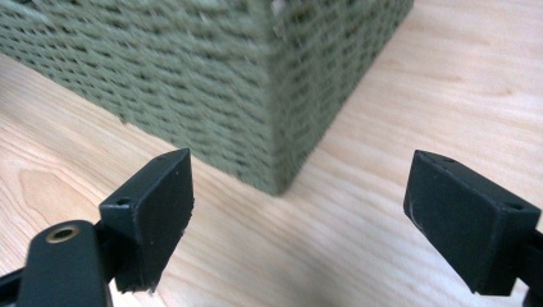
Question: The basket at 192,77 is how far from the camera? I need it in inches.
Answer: about 4.7 inches

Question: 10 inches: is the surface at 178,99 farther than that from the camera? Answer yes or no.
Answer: no

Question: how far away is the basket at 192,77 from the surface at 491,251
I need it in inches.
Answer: about 4.6 inches

